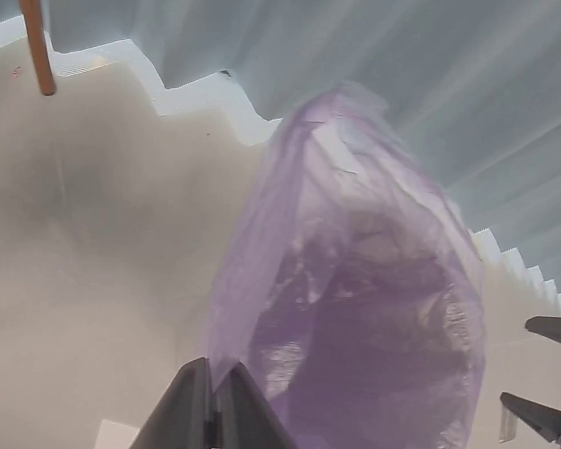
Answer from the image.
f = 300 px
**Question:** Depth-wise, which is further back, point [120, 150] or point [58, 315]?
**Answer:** point [120, 150]

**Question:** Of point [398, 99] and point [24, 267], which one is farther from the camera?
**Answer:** point [398, 99]

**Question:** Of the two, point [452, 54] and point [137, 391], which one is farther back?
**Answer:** point [452, 54]

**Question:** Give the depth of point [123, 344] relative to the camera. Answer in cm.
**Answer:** approximately 29.8 centimeters

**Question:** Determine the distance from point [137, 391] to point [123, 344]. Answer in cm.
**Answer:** approximately 5.9 centimeters

